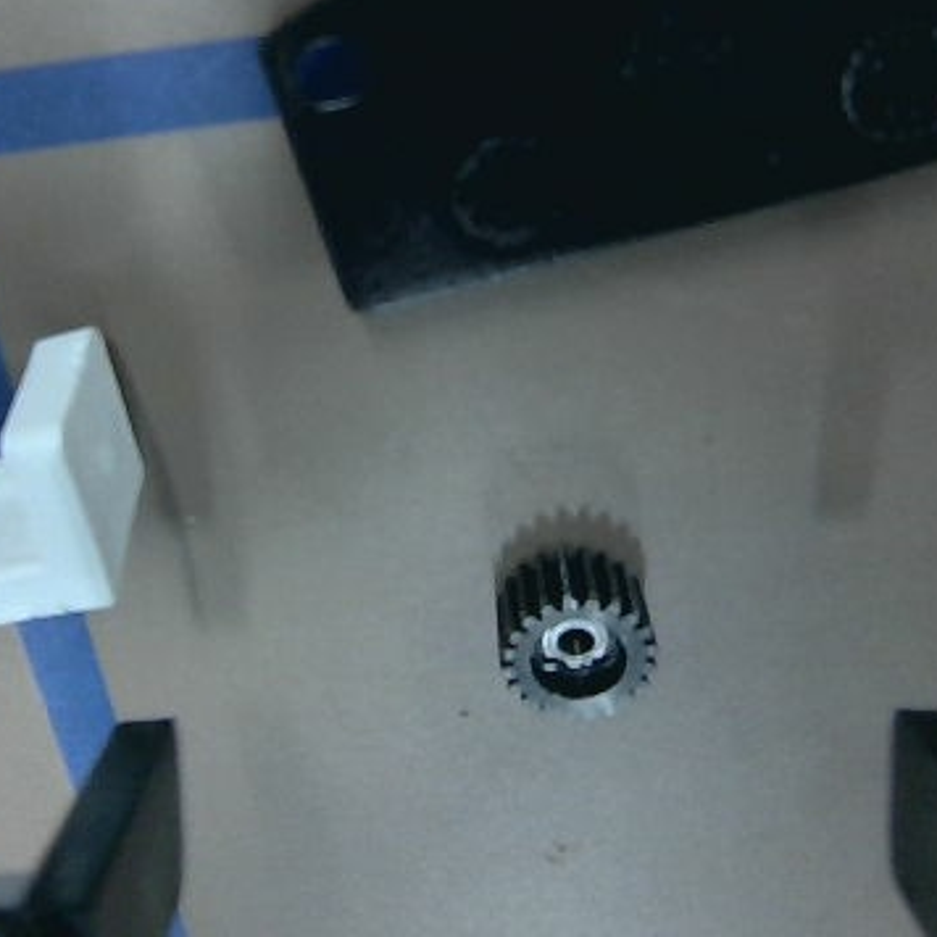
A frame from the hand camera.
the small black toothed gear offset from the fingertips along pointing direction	0.8 cm
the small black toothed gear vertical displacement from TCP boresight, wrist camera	1.2 cm up
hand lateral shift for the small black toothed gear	0.7 cm to the right
